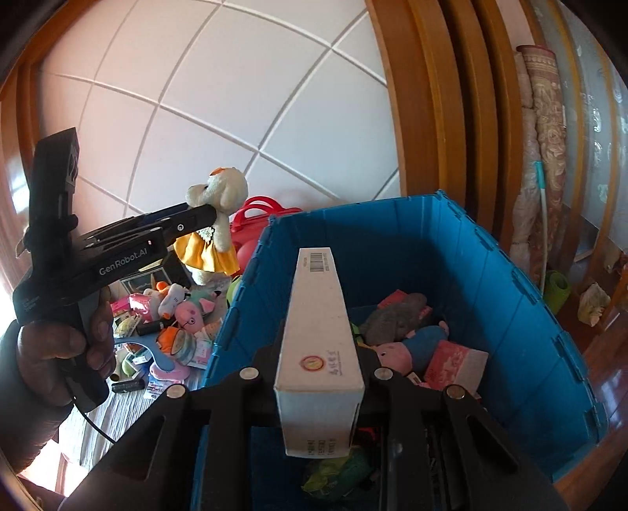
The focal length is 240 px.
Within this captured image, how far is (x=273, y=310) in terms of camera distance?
40.8 centimetres

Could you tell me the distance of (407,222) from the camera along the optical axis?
53.8 cm

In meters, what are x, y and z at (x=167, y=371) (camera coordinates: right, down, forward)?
(-0.364, 0.261, 0.483)

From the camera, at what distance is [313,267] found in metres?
0.139

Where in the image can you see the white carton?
(320, 346)

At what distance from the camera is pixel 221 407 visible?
0.061 meters

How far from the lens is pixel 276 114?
0.643 meters

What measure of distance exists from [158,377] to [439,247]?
78.7 cm

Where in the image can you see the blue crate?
[522,275]

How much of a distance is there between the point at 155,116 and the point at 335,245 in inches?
30.34

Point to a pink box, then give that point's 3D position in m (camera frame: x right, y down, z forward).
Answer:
[455, 360], at (0.228, 0.149, 0.318)

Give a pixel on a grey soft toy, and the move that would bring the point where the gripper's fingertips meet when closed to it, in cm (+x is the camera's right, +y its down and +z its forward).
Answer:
[397, 317], offset (17.9, 7.2, 36.5)

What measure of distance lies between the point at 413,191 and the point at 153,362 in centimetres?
91.6

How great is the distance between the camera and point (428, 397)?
0.222 ft

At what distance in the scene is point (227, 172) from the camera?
18.2 centimetres

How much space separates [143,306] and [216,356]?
58.4 centimetres

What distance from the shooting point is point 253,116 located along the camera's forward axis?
640 mm

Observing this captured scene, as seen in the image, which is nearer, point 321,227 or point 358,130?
point 321,227

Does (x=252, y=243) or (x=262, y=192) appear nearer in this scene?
(x=252, y=243)

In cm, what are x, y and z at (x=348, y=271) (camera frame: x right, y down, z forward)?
(8.9, 1.1, 61.7)

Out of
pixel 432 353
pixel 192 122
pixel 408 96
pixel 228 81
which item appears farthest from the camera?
pixel 192 122
